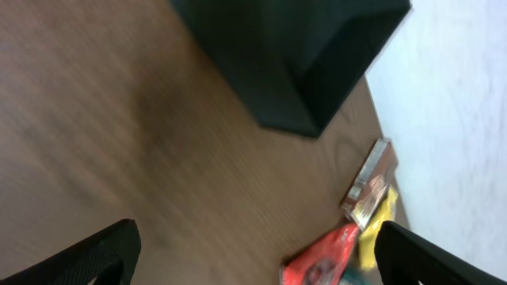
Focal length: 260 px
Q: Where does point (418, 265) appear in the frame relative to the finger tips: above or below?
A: below
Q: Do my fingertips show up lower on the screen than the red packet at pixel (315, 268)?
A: no
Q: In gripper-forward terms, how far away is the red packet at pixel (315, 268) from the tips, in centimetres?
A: around 18.2 centimetres
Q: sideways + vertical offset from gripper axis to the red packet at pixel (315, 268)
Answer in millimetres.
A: right: 88 millimetres, then down: 254 millimetres
